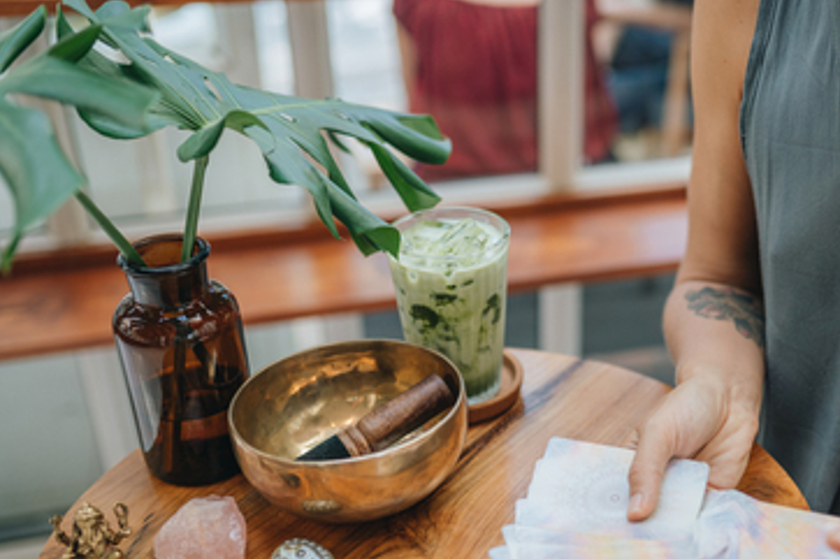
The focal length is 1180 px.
Q: The amber glass vase at <179, 360>, length end to end? No need to be exact.
A: Approximately 0.15 m.
Q: Say the depth of the amber glass vase at <179, 360>. No need to be exact.
A: Approximately 0.69 m.
Q: Could you tell me the width of the brass singing bowl at <330, 409>? No need to be exact.
A: Approximately 0.14 m.
Q: How much jaw opening does the amber glass vase at <179, 360> require? No need to be exact.
A: Approximately 0.07 m.
Q: What's the spatial distance between the gemstone on table at <203, 539> and the brass singing bowl at <330, 409>? No need to be exact.
A: Approximately 0.12 m.
Q: How far do you reckon the amber glass vase at <179, 360> is from the small brass figurine at <93, 550>? No need to be exact.
A: Approximately 0.12 m.
